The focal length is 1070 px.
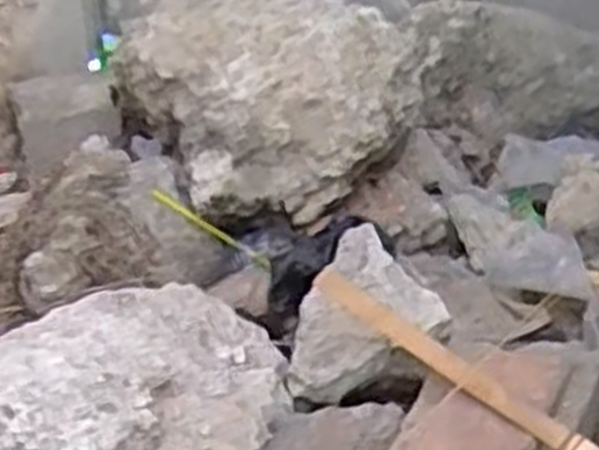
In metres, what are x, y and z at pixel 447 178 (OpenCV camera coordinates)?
(0.191, -0.058, 1.366)

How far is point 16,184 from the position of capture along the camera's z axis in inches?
57.44

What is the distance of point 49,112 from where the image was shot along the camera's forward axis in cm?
145.2

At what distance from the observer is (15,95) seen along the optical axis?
1517 millimetres

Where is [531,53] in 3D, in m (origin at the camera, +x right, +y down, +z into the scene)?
(0.330, -0.240, 1.516)

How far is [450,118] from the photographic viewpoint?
1541 mm

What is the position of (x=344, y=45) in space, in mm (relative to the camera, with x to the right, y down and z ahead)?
(53, -202, 1235)

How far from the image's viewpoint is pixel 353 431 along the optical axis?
3.128 ft

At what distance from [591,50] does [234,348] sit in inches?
30.36

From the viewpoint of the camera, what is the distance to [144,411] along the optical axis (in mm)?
899

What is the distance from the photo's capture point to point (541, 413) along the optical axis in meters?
0.923

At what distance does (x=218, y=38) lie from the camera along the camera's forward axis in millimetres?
1292

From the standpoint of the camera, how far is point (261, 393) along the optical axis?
1015 millimetres

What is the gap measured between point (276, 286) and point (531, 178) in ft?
1.488
